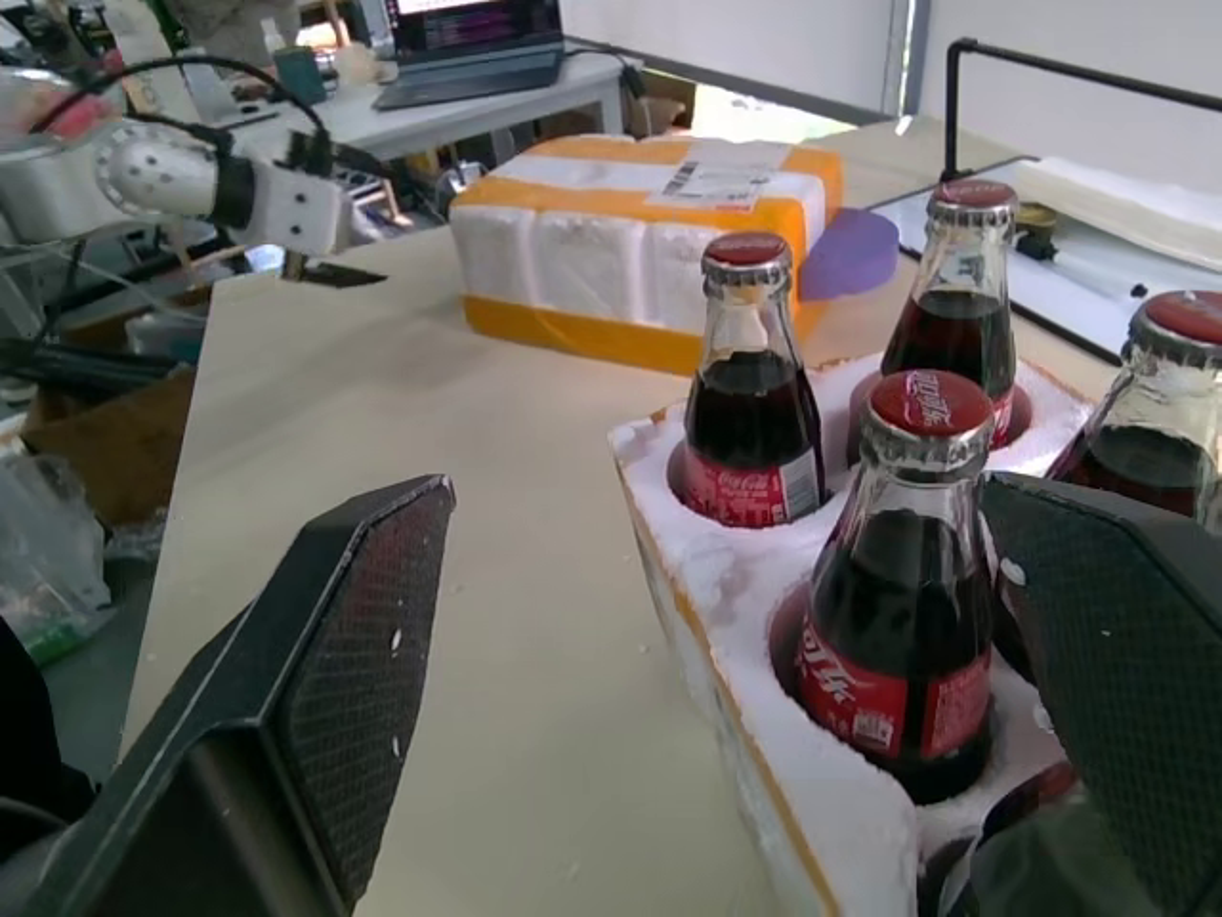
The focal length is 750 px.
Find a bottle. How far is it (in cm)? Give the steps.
Position in the image: (898, 629)
Edge pixels: (811, 585), (989, 588)
Apparent span = √((989 − 811)² + (588 − 585)²) = 178 px
True span ≈ 4.3 cm
Distance = focal length × true span ÷ apparent span = 750 × 4.3 ÷ 178 = 18.1 cm
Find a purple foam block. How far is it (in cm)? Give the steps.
Position in the image: (854, 258)
Edge pixels: (810, 255), (898, 255)
Apparent span = 898 − 810 = 88 px
True span ≈ 6.3 cm
Distance = focal length × true span ÷ apparent span = 750 × 6.3 ÷ 88 = 53.7 cm
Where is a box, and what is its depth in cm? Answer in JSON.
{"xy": [842, 839], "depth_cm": 17.6}
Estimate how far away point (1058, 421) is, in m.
0.277
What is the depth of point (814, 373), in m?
0.325
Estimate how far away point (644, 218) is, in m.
0.482
